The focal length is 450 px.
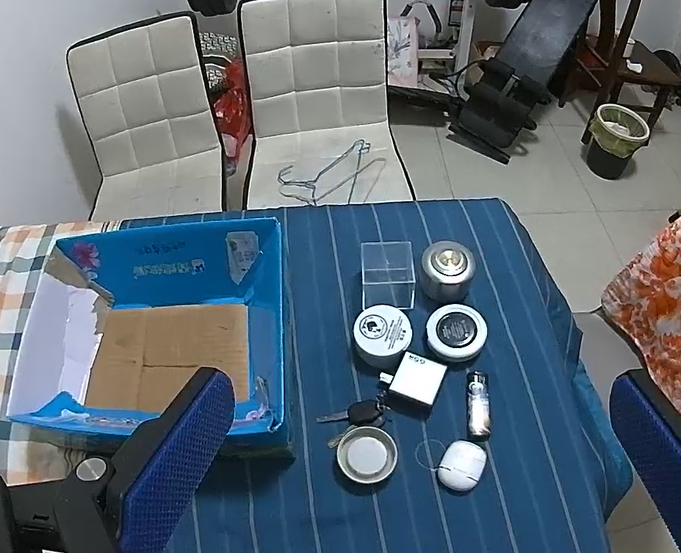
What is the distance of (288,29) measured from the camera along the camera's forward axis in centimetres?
106.4

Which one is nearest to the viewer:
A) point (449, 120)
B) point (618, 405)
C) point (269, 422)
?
point (618, 405)

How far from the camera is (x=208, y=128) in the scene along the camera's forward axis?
1225 mm

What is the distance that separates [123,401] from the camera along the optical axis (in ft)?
1.714

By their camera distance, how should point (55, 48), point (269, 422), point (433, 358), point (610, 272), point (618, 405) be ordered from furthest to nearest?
1. point (610, 272)
2. point (55, 48)
3. point (433, 358)
4. point (269, 422)
5. point (618, 405)

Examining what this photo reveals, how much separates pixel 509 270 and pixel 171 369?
18.71 inches

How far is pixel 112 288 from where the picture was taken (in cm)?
58.6

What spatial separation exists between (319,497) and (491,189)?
1.526m

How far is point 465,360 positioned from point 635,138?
5.072 feet

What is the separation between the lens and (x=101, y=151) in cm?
120.0

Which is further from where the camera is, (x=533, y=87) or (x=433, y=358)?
(x=533, y=87)

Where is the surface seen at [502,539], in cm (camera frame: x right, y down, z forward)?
(15.9, 28.6, 40.4)

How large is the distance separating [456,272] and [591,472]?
30.2 centimetres

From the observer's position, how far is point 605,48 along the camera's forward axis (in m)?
1.589

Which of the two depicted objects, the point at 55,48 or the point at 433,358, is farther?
the point at 55,48

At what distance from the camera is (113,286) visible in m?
0.583

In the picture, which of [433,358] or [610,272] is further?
[610,272]

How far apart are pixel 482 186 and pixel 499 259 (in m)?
1.204

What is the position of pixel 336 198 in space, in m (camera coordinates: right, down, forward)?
(-0.013, -0.192, 1.118)

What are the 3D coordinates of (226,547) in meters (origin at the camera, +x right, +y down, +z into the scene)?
(-0.136, 0.294, 0.422)

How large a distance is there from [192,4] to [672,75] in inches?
86.08

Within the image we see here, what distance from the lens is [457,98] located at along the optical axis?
75.81 inches

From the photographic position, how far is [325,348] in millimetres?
557
